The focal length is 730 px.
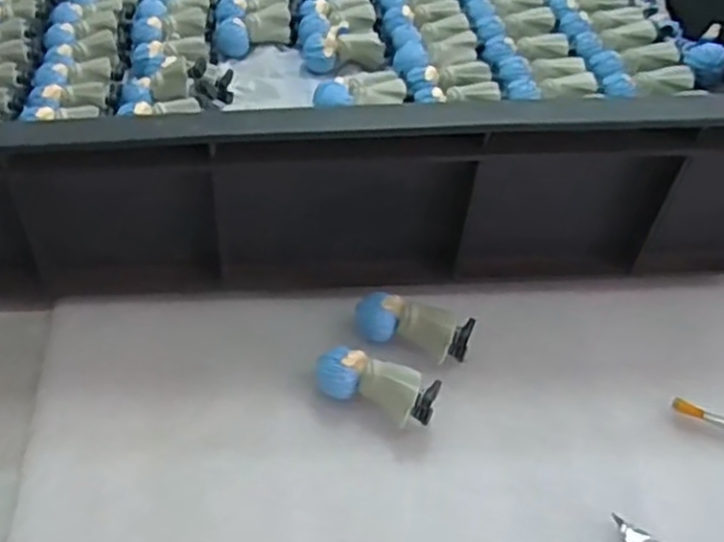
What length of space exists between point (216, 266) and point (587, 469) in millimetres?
225

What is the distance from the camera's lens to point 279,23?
1.824 feet

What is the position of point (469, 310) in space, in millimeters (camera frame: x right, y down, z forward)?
(59, 24, 438)

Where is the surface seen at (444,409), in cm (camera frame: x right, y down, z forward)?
(4.1, 7.4, 39.3)

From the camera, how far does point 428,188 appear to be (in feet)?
1.308

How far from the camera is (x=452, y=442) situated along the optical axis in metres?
0.380

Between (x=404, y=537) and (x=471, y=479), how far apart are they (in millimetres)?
47

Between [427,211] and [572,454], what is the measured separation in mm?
145

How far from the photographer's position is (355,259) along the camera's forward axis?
1.442 feet

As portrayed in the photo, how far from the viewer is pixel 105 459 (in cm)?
35.0

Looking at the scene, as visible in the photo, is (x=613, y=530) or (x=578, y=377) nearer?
(x=613, y=530)

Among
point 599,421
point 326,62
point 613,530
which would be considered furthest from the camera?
point 326,62

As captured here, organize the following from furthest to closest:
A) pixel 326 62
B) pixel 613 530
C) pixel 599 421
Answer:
1. pixel 326 62
2. pixel 599 421
3. pixel 613 530

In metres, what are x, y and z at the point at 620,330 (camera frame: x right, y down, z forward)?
(0.138, 0.034, 0.426)

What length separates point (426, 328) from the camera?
399 mm

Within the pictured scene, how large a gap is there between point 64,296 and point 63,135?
0.403ft

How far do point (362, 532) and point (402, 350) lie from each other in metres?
0.111

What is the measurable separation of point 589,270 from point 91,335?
0.954 feet

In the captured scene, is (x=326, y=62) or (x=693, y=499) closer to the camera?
(x=693, y=499)

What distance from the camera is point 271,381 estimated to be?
398mm

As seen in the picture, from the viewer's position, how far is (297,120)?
363 mm

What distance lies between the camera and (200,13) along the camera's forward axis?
0.552 meters
